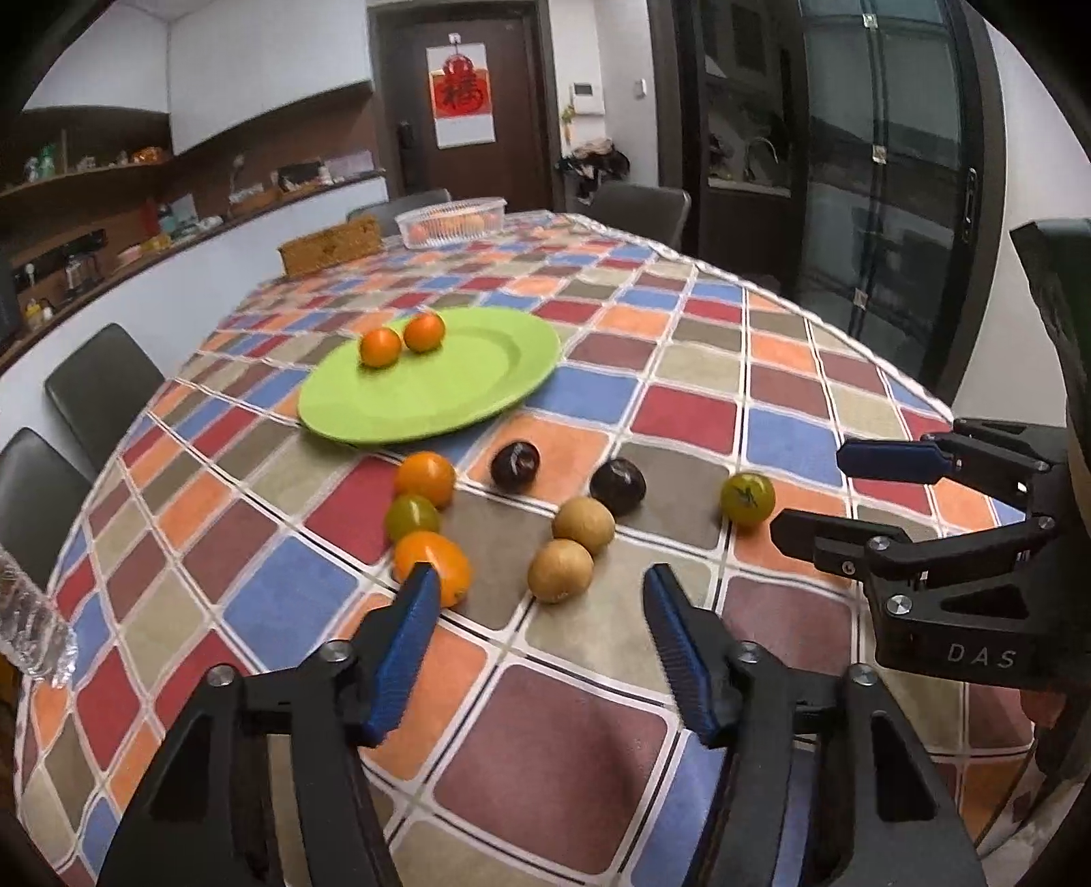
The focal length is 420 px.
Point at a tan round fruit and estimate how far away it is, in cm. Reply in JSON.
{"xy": [585, 522], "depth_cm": 18.2}
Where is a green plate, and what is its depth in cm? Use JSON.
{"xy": [494, 355], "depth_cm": 34.8}
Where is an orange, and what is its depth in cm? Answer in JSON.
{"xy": [426, 546], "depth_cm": 17.1}
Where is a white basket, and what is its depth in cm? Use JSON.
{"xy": [464, 220], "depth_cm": 78.1}
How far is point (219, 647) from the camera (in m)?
0.157
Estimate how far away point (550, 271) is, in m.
0.562
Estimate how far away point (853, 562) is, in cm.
10.1
